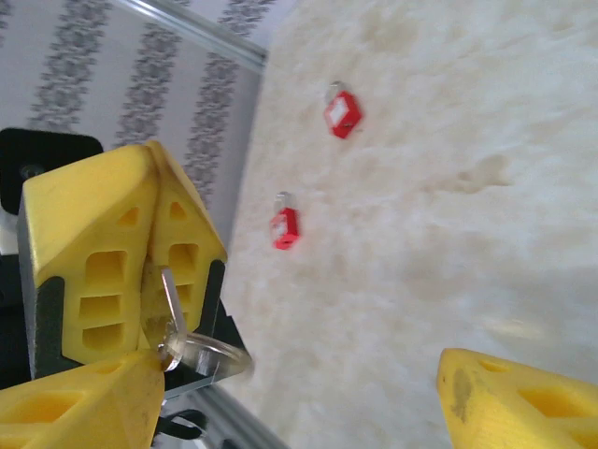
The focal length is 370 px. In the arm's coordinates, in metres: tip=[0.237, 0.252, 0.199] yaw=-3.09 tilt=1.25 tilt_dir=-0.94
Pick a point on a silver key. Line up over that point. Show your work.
Silver key: pixel (172, 296)
Going straight down, the gripper lands: right of the image
Gap right in the image ≈ -0.020 m
Gap up in the image ≈ 0.019 m
Image right, in the arm's axes = (cos(yaw), sin(yaw)) = (cos(-3.09), sin(-3.09)) = (-0.999, -0.052)
Image up, in the arm's axes = (-sin(yaw), cos(yaw)) = (0.052, -0.999)
Move = gap right × image right + gap up × image up = -0.020 × (-0.999, -0.052) + 0.019 × (0.052, -0.999) = (0.021, -0.018) m
Target = tip + move = (0.237, 0.252) + (0.021, -0.018) = (0.258, 0.234) m
Distance to move = √(0.021² + (-0.018)²) = 0.028 m
Already lined up (within 0.02 m)? 0.028 ≥ 0.02, so no
